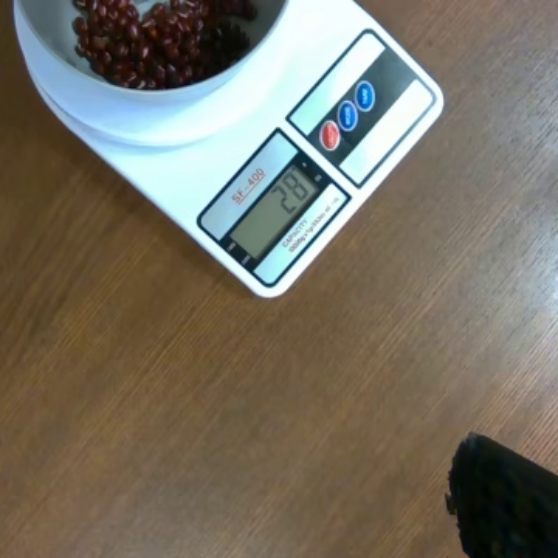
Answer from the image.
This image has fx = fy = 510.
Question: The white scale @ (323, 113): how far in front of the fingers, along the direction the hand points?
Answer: 213 millimetres.

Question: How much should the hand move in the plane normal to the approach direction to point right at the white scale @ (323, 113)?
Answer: Right 53 millimetres / up 33 millimetres.

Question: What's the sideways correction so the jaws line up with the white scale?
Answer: Right 53 millimetres.

